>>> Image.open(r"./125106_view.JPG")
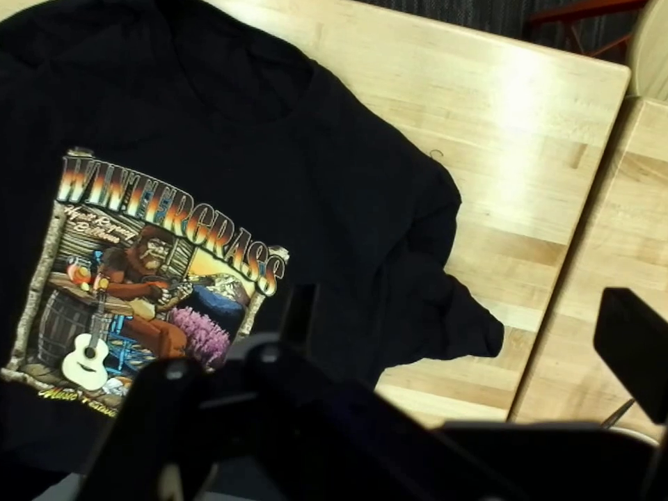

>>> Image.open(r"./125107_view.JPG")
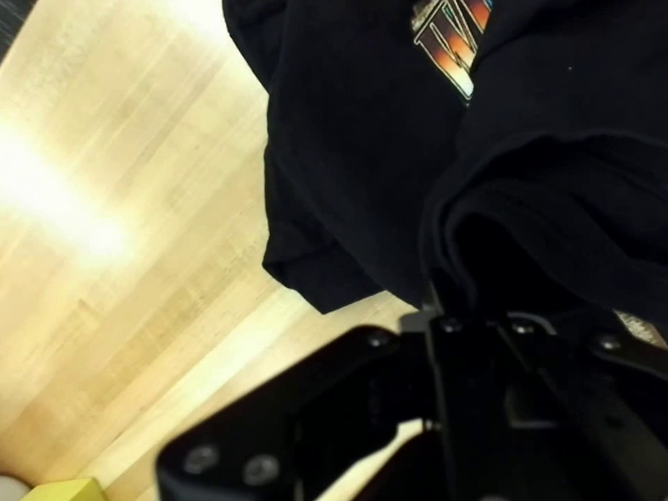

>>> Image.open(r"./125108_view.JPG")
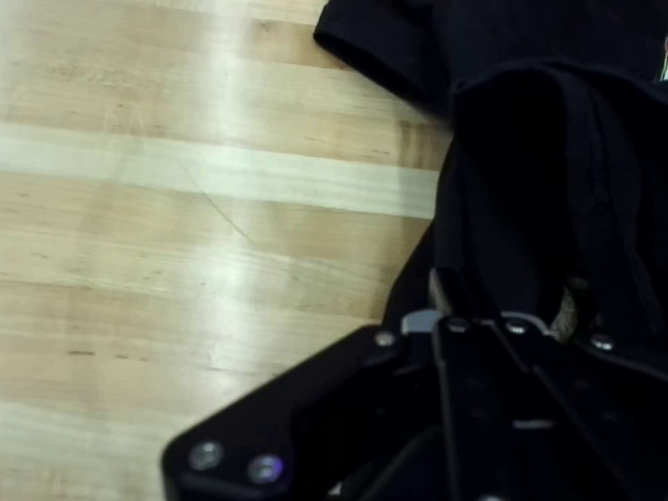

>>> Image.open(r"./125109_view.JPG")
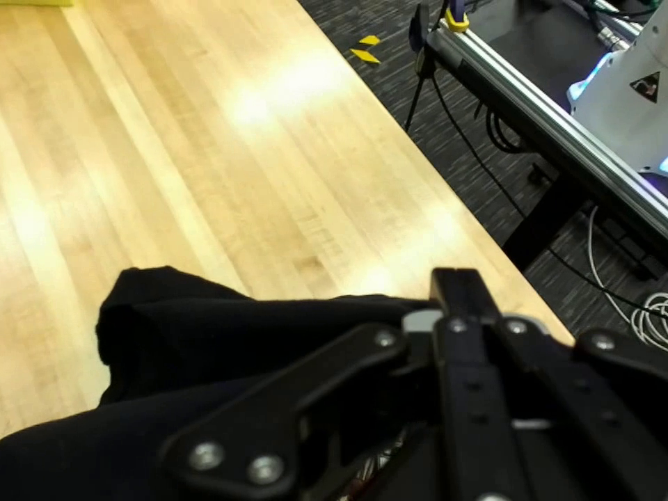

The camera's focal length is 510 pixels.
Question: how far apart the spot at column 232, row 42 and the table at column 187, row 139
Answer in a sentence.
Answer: The real-world distance between the spot at column 232, row 42 and the table at column 187, row 139 is approximately 17.6 cm.

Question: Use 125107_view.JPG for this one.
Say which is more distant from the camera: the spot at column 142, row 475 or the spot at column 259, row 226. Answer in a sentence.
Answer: Between the spot at column 259, row 226 and the spot at column 142, row 475, the one that lies farther from the camera is the spot at column 142, row 475.

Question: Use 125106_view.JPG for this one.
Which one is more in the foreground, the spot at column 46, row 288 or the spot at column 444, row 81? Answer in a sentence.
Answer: Of the spot at column 46, row 288 and the spot at column 444, row 81, nearest the camera position is the spot at column 444, row 81.

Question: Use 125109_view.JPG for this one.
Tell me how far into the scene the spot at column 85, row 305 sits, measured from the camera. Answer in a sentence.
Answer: The distance from the camera to the spot at column 85, row 305 is 48.9 cm.

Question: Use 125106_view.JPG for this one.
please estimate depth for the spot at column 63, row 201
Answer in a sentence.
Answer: The distance from the camera to the spot at column 63, row 201 is 55.3 cm.

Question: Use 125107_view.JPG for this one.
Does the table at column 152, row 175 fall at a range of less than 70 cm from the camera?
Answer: Yes.

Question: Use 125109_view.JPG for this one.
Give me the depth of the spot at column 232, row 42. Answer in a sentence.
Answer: The spot at column 232, row 42 has a depth from the camera of 68.7 cm.

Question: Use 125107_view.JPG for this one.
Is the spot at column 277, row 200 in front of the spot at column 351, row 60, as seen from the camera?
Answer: No.

